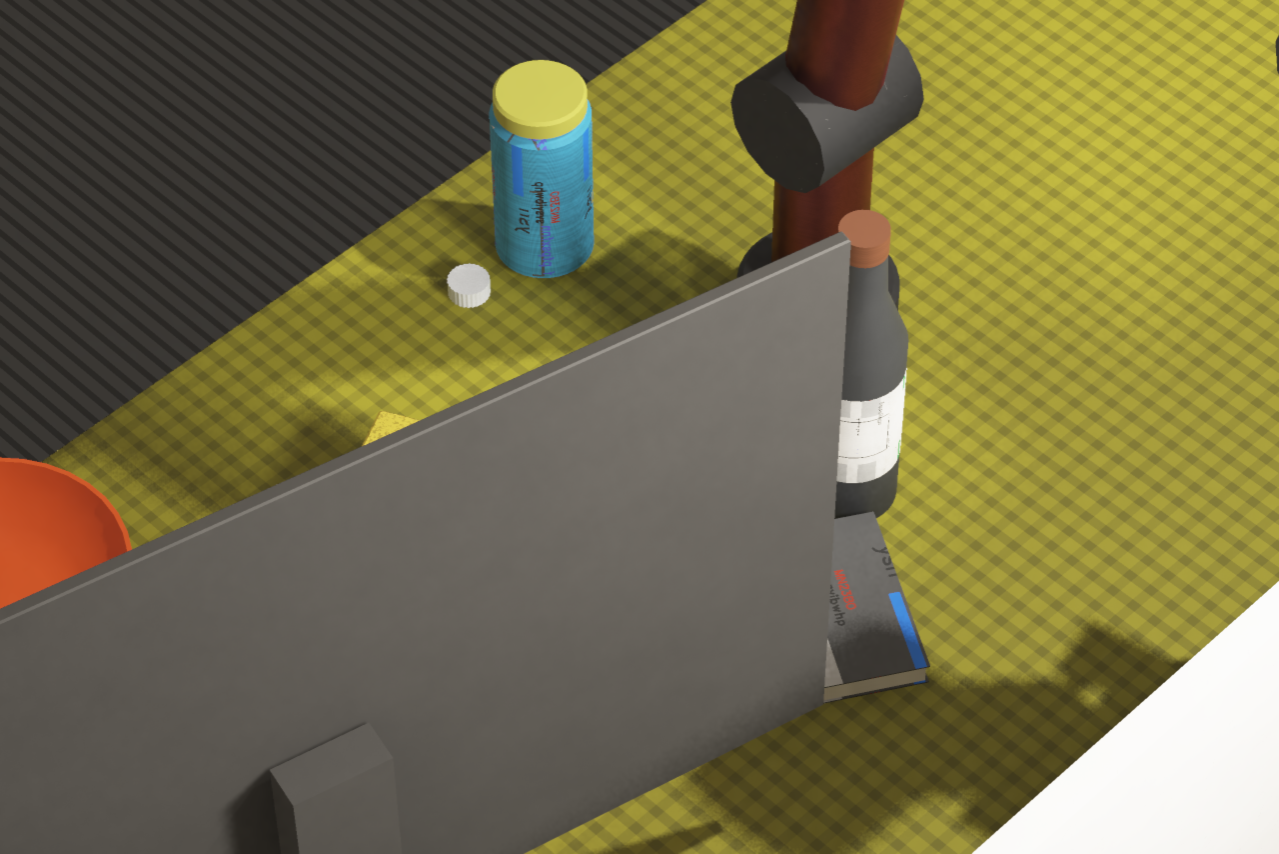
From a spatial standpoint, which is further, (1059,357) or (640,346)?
(1059,357)

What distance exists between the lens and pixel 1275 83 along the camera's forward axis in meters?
2.502

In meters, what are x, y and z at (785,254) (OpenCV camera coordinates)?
(0.091, -0.108, 2.294)

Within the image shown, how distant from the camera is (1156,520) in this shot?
2254 mm

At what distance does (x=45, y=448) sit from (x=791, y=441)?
5.861ft

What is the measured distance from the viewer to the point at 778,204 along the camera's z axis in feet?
7.451

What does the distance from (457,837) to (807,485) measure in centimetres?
26.4

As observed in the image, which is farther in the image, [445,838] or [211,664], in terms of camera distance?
[445,838]

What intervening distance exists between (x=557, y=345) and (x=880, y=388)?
27.2 centimetres

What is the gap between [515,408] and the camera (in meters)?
1.705

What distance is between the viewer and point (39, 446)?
11.532ft

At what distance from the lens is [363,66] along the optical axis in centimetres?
385.3

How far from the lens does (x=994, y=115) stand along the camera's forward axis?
8.146ft

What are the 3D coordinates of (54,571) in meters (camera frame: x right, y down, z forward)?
(-0.354, 0.087, 2.225)

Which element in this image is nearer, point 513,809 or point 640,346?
point 640,346

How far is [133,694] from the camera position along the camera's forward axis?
5.564 feet

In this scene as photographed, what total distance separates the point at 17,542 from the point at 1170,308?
747mm
